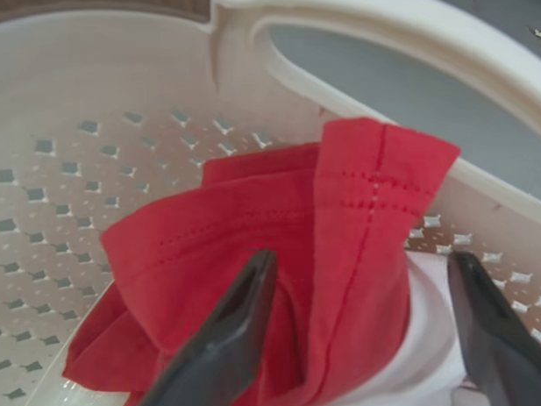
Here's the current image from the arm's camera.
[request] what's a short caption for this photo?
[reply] gripper reaching for laundry
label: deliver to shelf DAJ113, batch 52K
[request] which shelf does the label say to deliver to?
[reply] the label says to deliver it to shelf DAJ113.
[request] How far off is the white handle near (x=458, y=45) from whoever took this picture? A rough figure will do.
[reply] 92mm
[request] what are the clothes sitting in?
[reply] a white plastic basket
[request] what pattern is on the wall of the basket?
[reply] rows of small diamond-shaped holes
